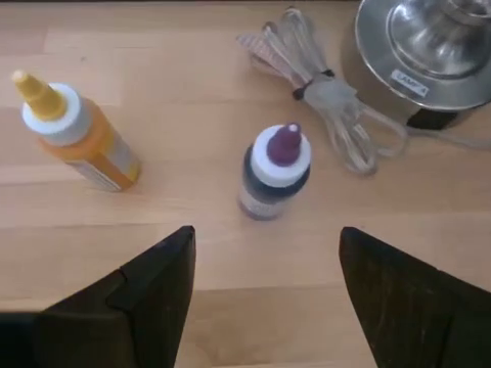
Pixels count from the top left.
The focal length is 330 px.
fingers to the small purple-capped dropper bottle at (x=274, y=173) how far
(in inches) I'd put it at 2 in.
